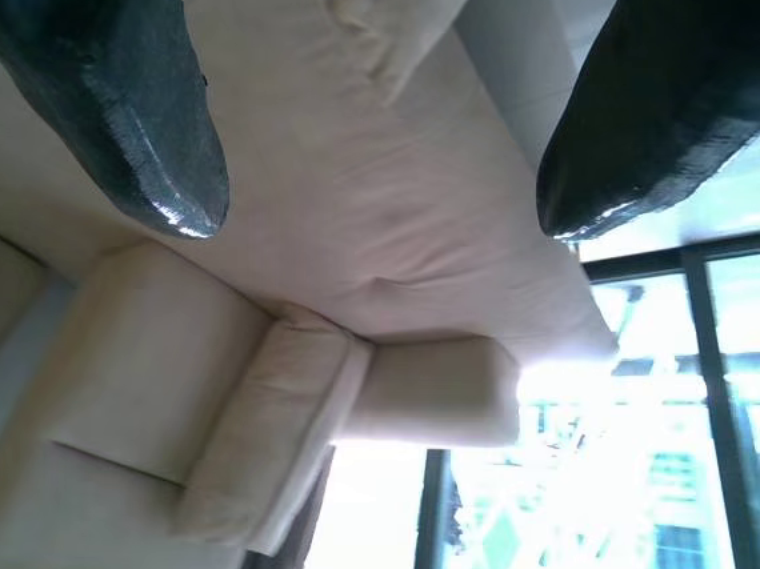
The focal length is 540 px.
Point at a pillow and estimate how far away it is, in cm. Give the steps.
Location: (251, 480)
Edge pixels: (217, 542), (334, 326)
Apparent size = √((334 − 217)² + (542 − 326)²) = 246 px
True size ≈ 45.3 cm
Depth = focal length × true size / apparent size = 540 × 45.3 / 246 = 99.4 cm
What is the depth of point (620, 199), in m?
0.080
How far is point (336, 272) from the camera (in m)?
0.924
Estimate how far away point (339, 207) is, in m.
0.803
